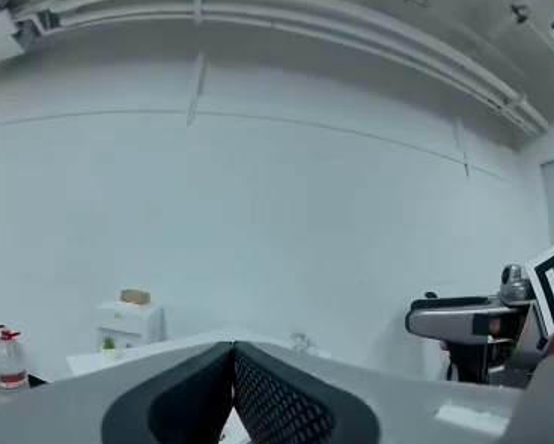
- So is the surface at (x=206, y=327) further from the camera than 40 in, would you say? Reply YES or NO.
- YES
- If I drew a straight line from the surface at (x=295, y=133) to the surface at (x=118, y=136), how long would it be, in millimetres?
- approx 1281 mm
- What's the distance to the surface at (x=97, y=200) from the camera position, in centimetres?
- Around 122.8 cm.
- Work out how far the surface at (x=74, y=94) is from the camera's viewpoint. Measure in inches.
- Maybe 50.1 in.
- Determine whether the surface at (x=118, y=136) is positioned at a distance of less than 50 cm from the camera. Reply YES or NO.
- NO
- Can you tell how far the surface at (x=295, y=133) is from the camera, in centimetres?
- It's 159.8 cm away.
